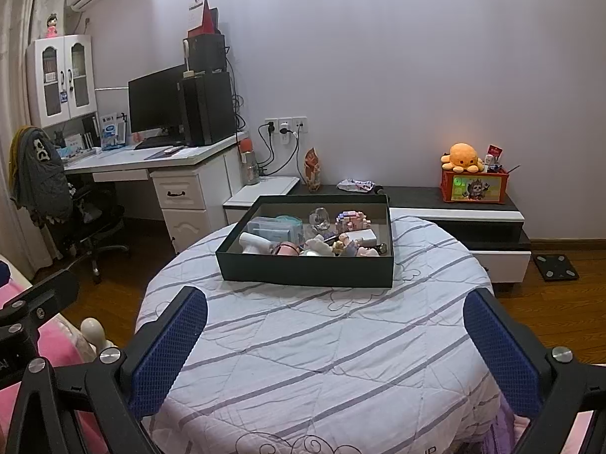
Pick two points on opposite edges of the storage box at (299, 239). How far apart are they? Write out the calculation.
Physical size: about 30.1 cm
Edge pixels: (225, 238), (392, 241)
Size in pixels = sqrt((392 - 225)^2 + (241 - 238)^2) = 167 px
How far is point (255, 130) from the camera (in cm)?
171.2
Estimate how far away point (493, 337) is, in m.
0.085
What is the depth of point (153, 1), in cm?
148.5
